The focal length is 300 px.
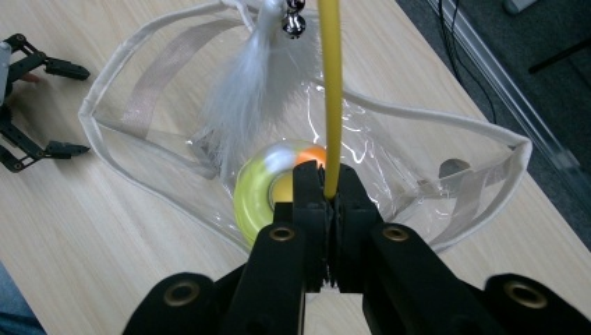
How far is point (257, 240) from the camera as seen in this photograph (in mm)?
72

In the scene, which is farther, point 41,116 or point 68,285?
point 41,116

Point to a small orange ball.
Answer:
(311, 155)

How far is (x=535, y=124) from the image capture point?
3.590ft

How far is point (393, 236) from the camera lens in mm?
73

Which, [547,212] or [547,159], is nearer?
[547,212]

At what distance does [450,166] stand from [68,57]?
0.520 meters

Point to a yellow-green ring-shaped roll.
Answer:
[254,190]

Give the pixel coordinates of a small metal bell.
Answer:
(293, 23)

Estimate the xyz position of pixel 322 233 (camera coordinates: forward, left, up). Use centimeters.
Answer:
(8.3, -0.8, -1.8)

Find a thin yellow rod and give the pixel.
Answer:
[331, 84]

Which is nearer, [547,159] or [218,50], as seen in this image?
[218,50]

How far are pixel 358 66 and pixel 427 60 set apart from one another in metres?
0.097

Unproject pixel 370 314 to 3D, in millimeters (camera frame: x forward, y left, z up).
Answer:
(73, -18, -36)

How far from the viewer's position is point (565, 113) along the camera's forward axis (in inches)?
43.44

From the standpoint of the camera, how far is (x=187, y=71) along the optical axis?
39.3 cm

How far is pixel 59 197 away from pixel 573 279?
0.657m

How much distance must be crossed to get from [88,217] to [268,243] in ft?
1.266

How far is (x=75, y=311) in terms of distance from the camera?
35.2cm

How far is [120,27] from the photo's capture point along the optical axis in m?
0.400

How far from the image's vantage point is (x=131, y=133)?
283 millimetres
